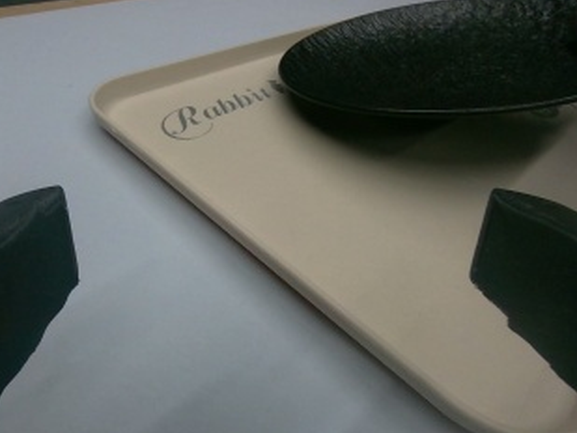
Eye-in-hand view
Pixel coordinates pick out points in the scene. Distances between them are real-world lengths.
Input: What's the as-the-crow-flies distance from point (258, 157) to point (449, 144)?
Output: about 120 mm
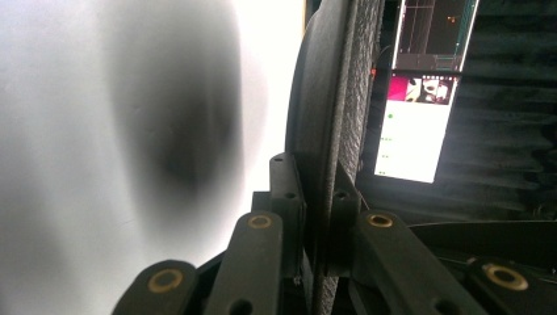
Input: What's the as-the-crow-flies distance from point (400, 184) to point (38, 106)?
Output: about 2220 mm
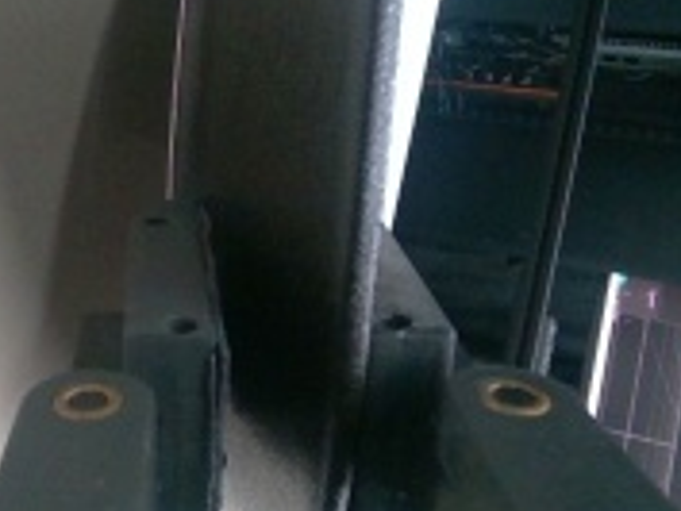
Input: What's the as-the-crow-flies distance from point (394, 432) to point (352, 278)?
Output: about 16 mm
